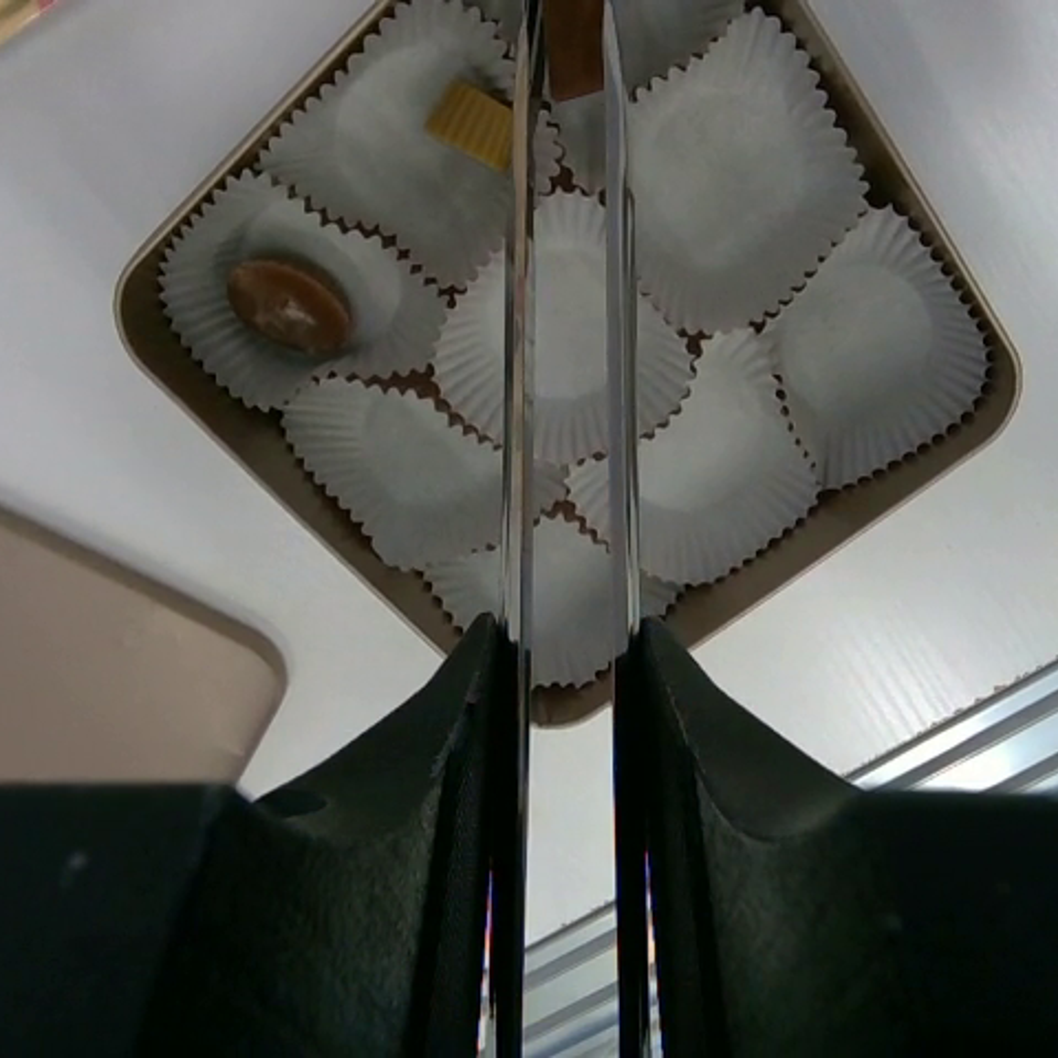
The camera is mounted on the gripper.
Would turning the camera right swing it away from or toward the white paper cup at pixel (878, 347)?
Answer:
Toward
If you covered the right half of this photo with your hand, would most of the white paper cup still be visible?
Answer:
No
